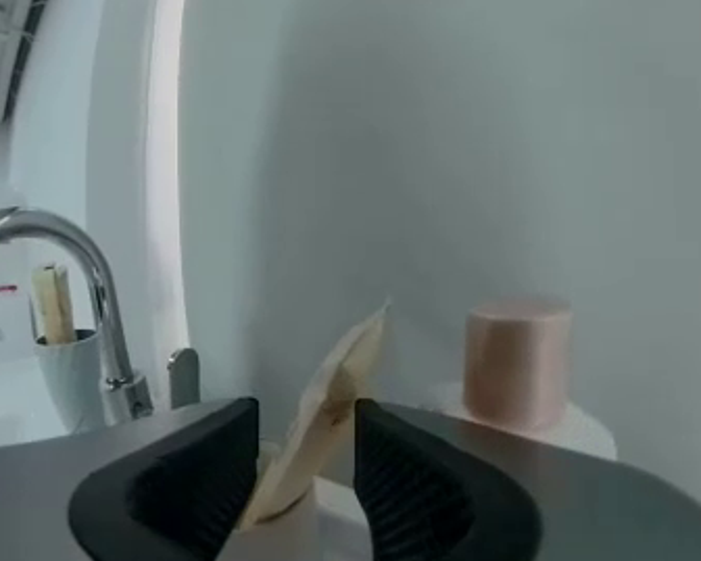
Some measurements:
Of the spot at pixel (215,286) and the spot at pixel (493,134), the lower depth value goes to the spot at pixel (493,134).
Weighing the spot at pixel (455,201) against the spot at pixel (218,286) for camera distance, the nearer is the spot at pixel (455,201).
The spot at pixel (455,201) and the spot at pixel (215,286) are 0.381 metres apart.
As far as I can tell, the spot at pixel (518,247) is 0.264 metres from the camera.
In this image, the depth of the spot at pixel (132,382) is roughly 0.252 metres.
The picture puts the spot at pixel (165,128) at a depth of 0.493 metres.
